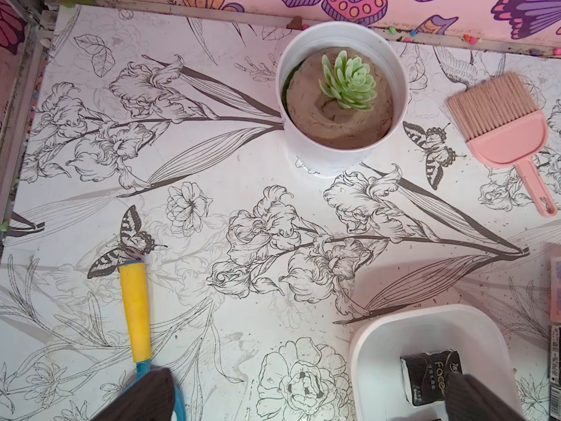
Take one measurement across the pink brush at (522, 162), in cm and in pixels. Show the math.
Real size ≈ 19.5 cm
Edges: (482, 84), (550, 216)
Size in the image = sqrt((550 - 482)^2 + (216 - 84)^2) = 148 px
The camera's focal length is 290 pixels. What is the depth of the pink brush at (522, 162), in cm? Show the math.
Distance = focal length * real size / size in the image = 290 * 19.5 / 148 = 38.2 cm
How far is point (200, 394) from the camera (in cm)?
32.9
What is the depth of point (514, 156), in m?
0.404
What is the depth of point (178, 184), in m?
0.369
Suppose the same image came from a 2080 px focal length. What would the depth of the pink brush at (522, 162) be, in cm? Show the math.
Distance = focal length * real size / size in the image = 2080 * 19.5 / 148 = 274.1 cm
